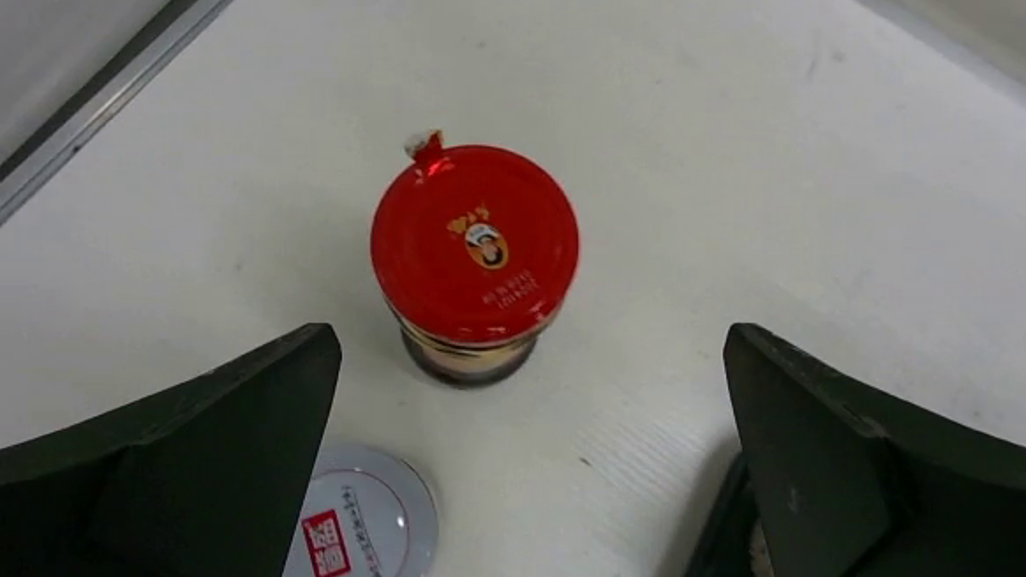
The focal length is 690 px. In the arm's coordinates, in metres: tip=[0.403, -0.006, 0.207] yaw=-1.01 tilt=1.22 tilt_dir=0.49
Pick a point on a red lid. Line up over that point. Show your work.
Red lid: pixel (476, 235)
Where the gripper would land: (472, 429)
Gap right in the image ≈ -0.010 m
Gap up in the image ≈ 0.045 m
Image right, in the arm's axes = (cos(yaw), sin(yaw)) = (cos(-1.01), sin(-1.01)) = (0.532, -0.847)
Image up, in the arm's axes = (-sin(yaw), cos(yaw)) = (0.847, 0.532)
Move = gap right · image right + gap up · image up = -0.010 · (0.532, -0.847) + 0.045 · (0.847, 0.532) = (0.033, 0.032) m
Target = tip + move = (0.403, -0.006) + (0.033, 0.032) = (0.436, 0.026) m
Distance to move = √(0.033² + 0.032²) = 0.046 m
Lined up before moving (within 0.02 m)? 0.046 ≥ 0.02, so no
